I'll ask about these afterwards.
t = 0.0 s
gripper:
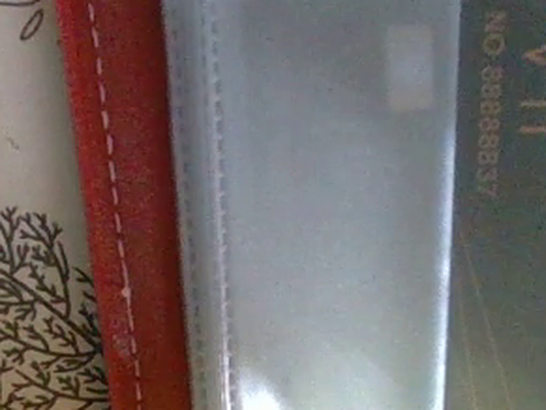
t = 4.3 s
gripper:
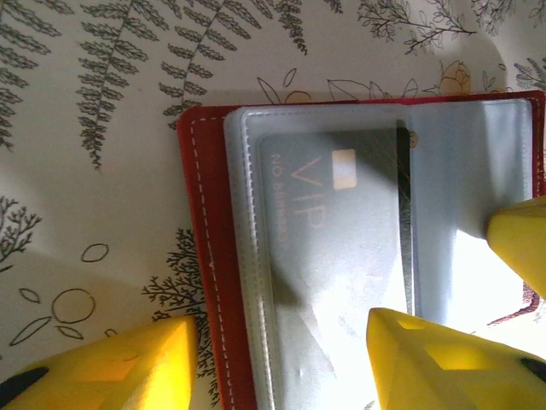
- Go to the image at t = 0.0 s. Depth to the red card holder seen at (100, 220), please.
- Around 80 millimetres.
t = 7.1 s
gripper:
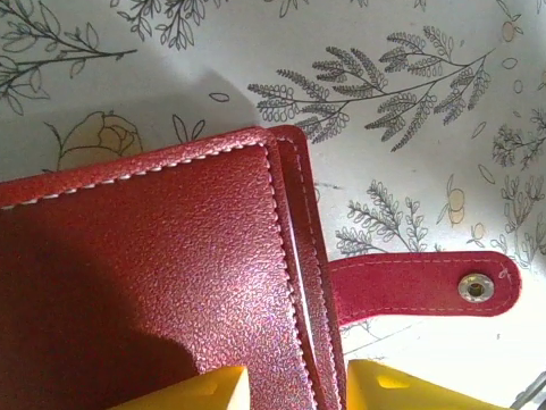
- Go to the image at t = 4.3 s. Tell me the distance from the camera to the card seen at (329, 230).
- Around 95 millimetres.
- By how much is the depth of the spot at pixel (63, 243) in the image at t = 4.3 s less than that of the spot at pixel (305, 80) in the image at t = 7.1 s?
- 46 millimetres.
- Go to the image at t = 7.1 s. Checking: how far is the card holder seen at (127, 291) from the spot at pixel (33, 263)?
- Around 17 millimetres.
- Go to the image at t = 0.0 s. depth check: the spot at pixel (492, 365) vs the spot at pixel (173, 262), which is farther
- The spot at pixel (492, 365).
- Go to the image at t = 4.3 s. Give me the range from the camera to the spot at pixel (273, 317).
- Around 90 millimetres.
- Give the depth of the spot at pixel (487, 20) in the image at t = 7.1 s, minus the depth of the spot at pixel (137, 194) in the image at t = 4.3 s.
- 84 millimetres.
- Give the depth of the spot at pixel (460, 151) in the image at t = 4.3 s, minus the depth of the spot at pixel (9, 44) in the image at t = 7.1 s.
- 39 millimetres.
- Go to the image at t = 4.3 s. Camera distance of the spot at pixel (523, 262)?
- Around 121 millimetres.
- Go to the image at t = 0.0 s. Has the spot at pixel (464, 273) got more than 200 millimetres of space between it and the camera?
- No.
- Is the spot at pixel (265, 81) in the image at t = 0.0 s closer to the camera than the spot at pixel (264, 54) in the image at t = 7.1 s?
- Yes.
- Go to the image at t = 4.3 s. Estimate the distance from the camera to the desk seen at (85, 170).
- Around 79 millimetres.
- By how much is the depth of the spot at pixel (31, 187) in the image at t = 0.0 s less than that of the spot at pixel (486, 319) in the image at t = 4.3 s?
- 64 millimetres.
